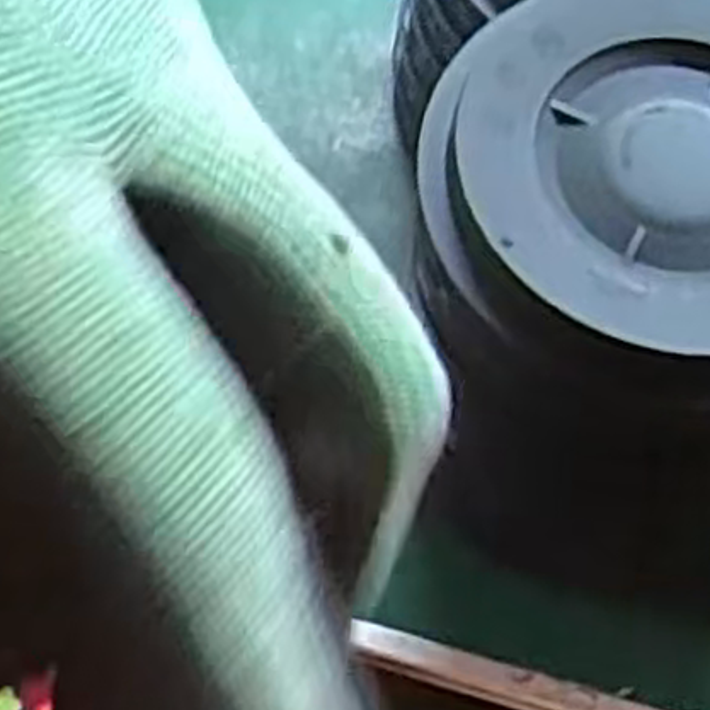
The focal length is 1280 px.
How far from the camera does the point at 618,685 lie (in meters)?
0.41

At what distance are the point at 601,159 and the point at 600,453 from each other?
13.6 cm

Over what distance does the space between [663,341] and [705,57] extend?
0.283ft

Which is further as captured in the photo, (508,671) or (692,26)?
(508,671)

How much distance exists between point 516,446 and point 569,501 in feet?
0.08

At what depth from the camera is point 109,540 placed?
0.09m

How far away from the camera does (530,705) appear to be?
1.342 feet

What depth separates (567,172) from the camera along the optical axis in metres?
0.30

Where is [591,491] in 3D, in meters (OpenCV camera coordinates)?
(0.076, 0.044, 0.411)

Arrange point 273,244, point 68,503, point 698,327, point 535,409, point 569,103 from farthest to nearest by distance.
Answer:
point 535,409
point 569,103
point 698,327
point 273,244
point 68,503

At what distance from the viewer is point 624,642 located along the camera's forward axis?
1.342ft

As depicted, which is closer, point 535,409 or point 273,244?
point 273,244

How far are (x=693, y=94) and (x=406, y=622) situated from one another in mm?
192

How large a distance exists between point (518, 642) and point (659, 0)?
0.671 feet

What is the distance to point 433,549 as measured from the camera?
41.4 centimetres

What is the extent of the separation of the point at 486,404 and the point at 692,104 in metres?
0.13

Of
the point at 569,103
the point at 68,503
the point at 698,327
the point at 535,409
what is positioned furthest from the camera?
the point at 535,409

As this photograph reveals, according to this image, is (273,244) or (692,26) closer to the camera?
(273,244)

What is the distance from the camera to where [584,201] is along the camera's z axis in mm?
299

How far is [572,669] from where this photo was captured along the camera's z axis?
40.9 cm

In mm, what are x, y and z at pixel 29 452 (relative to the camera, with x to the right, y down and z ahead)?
(-22, 6, 87)

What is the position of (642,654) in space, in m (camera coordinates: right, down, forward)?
(0.091, 0.095, 0.408)

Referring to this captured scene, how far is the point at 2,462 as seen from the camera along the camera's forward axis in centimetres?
8.9
